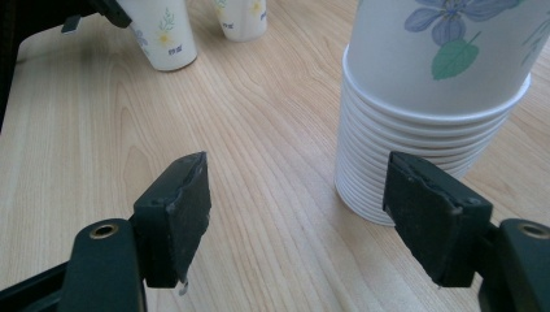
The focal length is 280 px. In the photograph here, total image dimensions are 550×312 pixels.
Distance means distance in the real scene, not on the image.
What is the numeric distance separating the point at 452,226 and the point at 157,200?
0.233ft

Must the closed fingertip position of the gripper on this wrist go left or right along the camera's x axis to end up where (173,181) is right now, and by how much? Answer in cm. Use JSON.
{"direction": "left", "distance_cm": 3.8}

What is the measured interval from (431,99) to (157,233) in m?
0.097

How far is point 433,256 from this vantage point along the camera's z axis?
0.073m

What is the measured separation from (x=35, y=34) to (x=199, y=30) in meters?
0.269

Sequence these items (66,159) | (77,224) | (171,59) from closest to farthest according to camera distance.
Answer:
(77,224) → (66,159) → (171,59)

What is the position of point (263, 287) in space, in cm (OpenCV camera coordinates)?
(-0.6, 7.8, 16.5)

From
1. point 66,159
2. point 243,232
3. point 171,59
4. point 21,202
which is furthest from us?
point 171,59

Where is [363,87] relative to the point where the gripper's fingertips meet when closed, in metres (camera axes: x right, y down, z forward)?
(0.027, -0.034, 0.001)

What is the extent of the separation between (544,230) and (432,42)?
0.189 feet

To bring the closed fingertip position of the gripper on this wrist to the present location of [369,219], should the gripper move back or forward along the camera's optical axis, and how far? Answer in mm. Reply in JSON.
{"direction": "forward", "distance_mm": 66}

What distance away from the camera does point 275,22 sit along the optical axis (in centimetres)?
34.5

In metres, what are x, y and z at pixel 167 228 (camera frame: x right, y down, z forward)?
(-0.026, 0.017, 0.068)

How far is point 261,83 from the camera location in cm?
27.9

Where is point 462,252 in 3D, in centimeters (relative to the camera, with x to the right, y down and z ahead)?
(4.5, 2.3, 6.7)

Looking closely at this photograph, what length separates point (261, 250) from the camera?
179 millimetres

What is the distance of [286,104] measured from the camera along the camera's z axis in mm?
256

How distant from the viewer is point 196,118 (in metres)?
0.261

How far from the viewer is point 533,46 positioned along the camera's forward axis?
0.085 metres

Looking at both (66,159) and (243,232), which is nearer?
(243,232)

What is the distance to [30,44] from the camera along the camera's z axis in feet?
1.315

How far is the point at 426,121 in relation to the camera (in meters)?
0.104

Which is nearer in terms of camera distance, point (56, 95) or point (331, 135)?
point (331, 135)

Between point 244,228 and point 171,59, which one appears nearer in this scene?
point 244,228

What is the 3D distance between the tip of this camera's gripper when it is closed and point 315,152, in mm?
110

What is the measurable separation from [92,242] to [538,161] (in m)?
0.254

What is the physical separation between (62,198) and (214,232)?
13.7 centimetres
